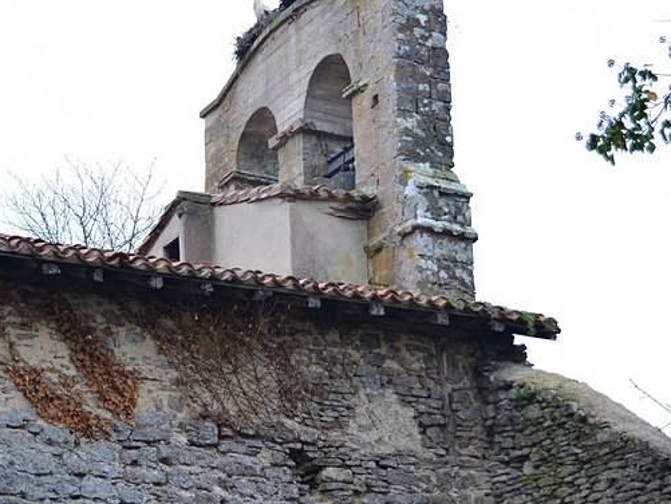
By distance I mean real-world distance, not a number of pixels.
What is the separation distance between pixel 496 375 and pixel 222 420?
115 inches

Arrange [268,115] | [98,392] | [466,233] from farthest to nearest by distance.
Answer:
[268,115] > [466,233] > [98,392]

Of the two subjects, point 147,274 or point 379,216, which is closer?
point 147,274

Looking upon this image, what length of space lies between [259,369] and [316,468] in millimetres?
1017

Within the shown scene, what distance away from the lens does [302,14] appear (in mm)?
17519

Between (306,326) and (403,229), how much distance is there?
253 centimetres

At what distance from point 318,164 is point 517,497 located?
549 centimetres

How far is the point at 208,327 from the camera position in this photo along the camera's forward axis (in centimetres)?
1219

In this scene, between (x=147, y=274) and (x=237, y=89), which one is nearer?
(x=147, y=274)

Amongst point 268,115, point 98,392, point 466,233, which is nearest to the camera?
point 98,392

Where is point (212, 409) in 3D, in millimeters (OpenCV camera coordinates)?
(-1059, 1352, 11974)

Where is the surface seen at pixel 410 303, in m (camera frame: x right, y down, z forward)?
(0.69, 0.47, 12.78)

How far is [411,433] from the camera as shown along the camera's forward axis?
13.0m

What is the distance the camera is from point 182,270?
460 inches

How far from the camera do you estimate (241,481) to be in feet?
38.8

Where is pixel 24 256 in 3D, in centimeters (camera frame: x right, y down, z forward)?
(-245, 4, 1105)

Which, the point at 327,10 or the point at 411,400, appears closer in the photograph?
the point at 411,400

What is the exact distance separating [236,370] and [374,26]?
5.48 metres

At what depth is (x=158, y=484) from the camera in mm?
11449

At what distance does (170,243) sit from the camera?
16.0m

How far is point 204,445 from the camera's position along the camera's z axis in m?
11.8

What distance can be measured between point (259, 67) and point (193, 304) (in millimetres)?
6780

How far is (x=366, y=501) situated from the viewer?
12378 millimetres
